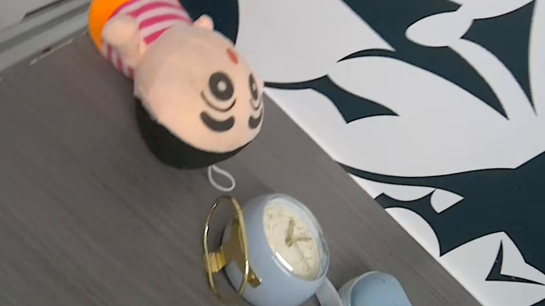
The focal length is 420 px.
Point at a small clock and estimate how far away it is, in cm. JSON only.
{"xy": [271, 256], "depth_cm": 31.1}
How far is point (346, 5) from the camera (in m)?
0.44
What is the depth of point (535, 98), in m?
0.43
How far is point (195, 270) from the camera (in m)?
0.33
